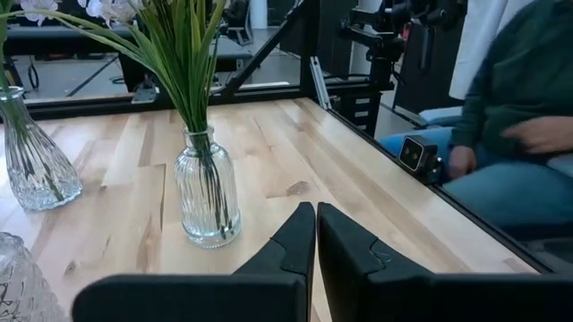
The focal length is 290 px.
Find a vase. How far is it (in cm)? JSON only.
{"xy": [203, 164], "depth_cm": 27.7}
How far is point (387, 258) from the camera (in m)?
0.065
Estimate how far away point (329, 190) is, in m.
0.417
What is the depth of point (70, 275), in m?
0.284
